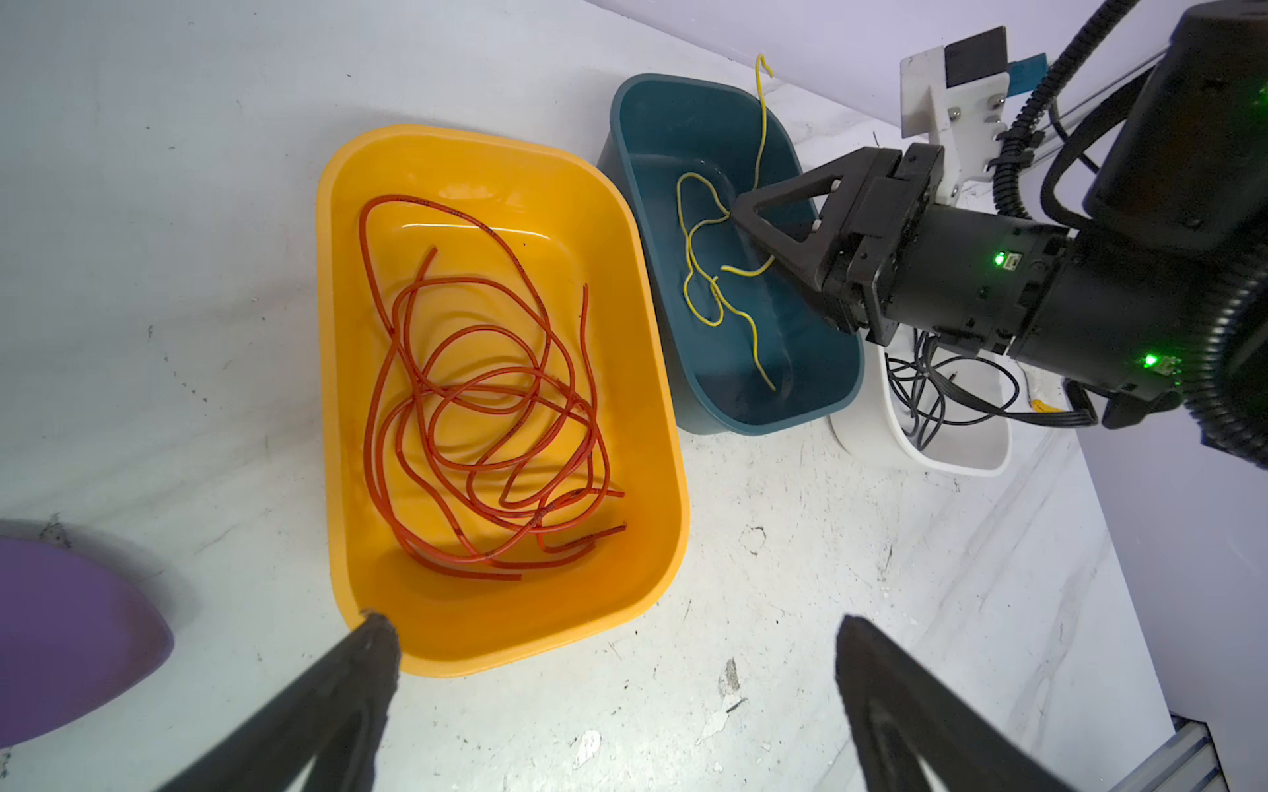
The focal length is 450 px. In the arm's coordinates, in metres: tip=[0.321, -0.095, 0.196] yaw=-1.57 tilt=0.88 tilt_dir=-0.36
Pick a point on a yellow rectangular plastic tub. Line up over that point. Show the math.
Yellow rectangular plastic tub: at (469, 625)
Spot straight below the gripper: (497, 596)
Offset right in the picture ≈ -0.015 m
Offset up in the picture ≈ -0.009 m
Picture right, in the arm's axes = (cos(yaw), sin(yaw)) = (cos(-1.57), sin(-1.57)) = (0.001, -1.000)
Picture up, in the arm's axes = (-sin(yaw), cos(yaw)) = (1.000, 0.001)
Move = offset right × picture right + offset up × picture up = -0.015 × (0.001, -1.000) + (-0.009) × (1.000, 0.001) = (-0.009, 0.015) m
Target = tip + move = (0.321, -0.095) + (-0.009, 0.015) = (0.312, -0.080) m
Length of the move = √((-0.009)² + 0.015²) = 0.017 m
Lined up to begin with (within 0.02 m)? 0.017 < 0.02, so yes
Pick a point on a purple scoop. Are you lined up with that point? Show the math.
Purple scoop: at (103, 645)
Spot straight below the gripper: (497, 596)
Offset right in the picture ≈ -0.151 m
Offset up in the picture ≈ -0.012 m
Picture right, in the arm's axes = (cos(yaw), sin(yaw)) = (cos(-1.57), sin(-1.57)) = (0.001, -1.000)
Picture up, in the arm's axes = (-sin(yaw), cos(yaw)) = (1.000, 0.001)
Move = offset right × picture right + offset up × picture up = -0.151 × (0.001, -1.000) + (-0.012) × (1.000, 0.001) = (-0.012, 0.151) m
Target = tip + move = (0.321, -0.095) + (-0.012, 0.151) = (0.309, 0.056) m
Length of the move = √((-0.012)² + 0.151²) = 0.151 m
Lined up (within 0.02 m)? 0.151 ≥ 0.02, so no
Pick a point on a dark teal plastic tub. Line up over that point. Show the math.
Dark teal plastic tub: at (684, 125)
Spot straight below the gripper: (497, 596)
Offset right in the picture ≈ 0.114 m
Offset up in the picture ≈ 0.322 m
Picture right, in the arm's axes = (cos(yaw), sin(yaw)) = (cos(-1.57), sin(-1.57)) = (0.001, -1.000)
Picture up, in the arm's axes = (-sin(yaw), cos(yaw)) = (1.000, 0.001)
Move = offset right × picture right + offset up × picture up = 0.114 × (0.001, -1.000) + 0.322 × (1.000, 0.001) = (0.322, -0.114) m
Target = tip + move = (0.321, -0.095) + (0.322, -0.114) = (0.643, -0.209) m
Length of the move = √(0.322² + (-0.114)²) = 0.342 m
Lined up to begin with (within 0.02 m)? 0.342 ≥ 0.02, so no
